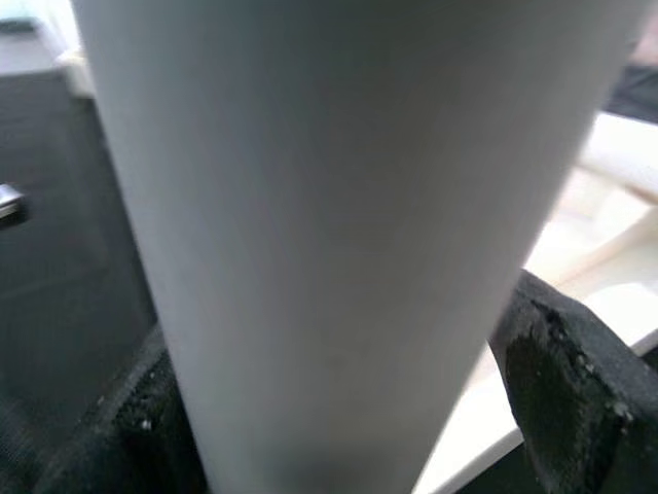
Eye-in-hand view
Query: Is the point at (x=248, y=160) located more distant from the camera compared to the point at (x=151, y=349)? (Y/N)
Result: N
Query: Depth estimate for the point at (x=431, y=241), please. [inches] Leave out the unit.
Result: 1.7
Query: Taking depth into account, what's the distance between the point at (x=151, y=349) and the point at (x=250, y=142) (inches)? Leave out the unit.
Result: 1.8
